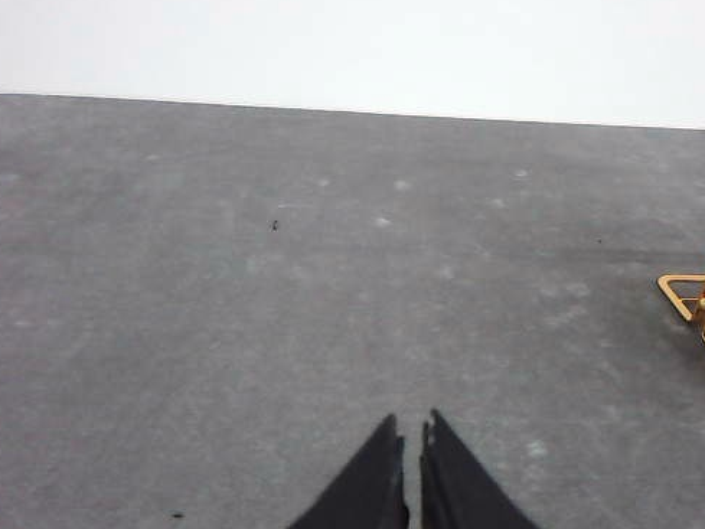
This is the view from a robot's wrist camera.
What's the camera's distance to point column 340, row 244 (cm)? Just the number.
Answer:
45.0
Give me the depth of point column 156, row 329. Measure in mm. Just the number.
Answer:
360
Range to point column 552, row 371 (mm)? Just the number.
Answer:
334
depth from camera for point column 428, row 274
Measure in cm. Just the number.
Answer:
41.7
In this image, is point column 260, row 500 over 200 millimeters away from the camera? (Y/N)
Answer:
Y
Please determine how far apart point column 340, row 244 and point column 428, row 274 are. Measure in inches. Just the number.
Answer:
2.7
